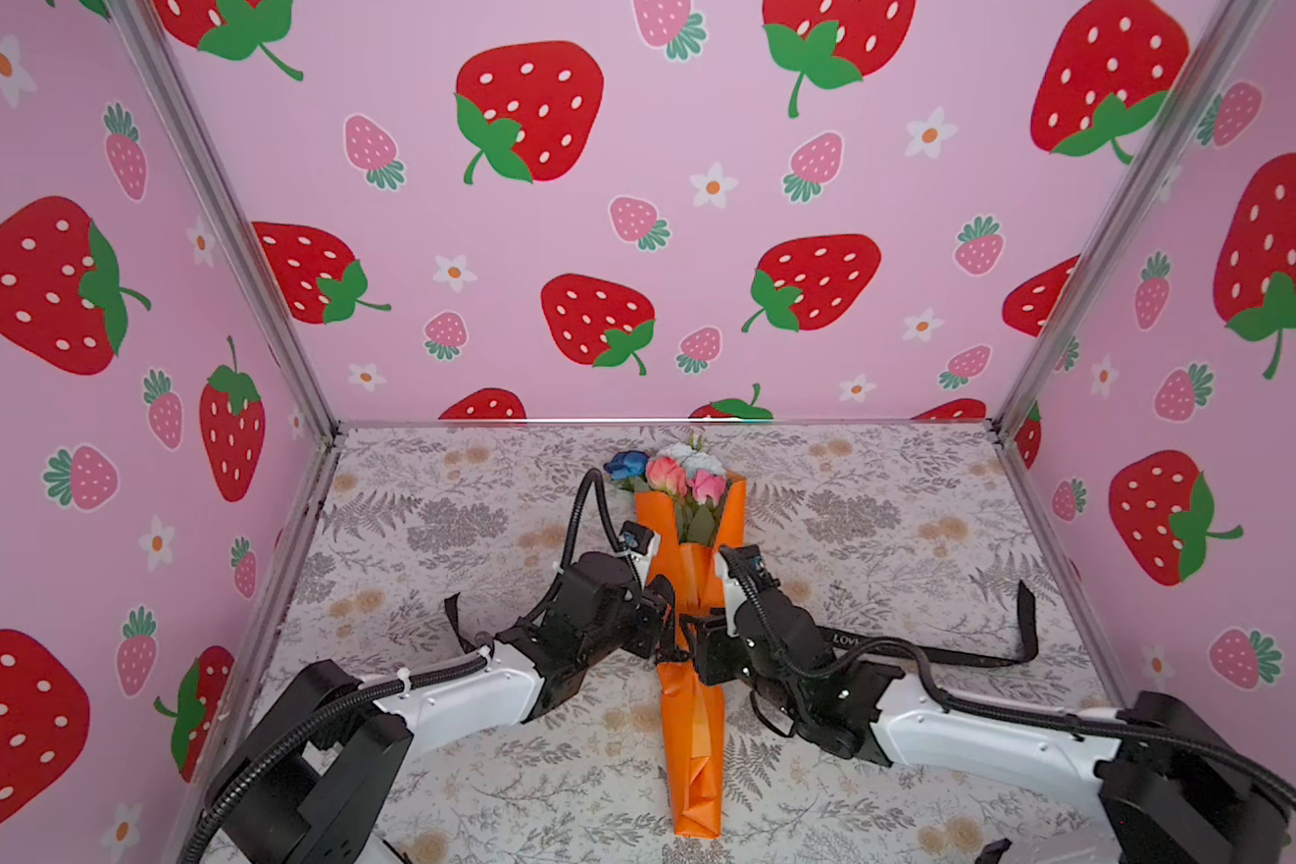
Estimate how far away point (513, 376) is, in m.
1.206
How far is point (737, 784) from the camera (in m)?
0.858
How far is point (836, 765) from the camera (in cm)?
87.2
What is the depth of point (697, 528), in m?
1.063
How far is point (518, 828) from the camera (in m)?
0.828
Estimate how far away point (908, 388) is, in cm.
123.7
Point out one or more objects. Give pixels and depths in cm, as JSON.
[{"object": "blue fake rose", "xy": [630, 462], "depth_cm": 111.9}]
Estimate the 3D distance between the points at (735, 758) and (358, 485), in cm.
72.2
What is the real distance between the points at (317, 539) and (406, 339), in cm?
34.3
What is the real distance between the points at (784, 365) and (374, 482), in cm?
70.3
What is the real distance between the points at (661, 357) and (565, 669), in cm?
65.3
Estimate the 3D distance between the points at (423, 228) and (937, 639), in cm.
91.6
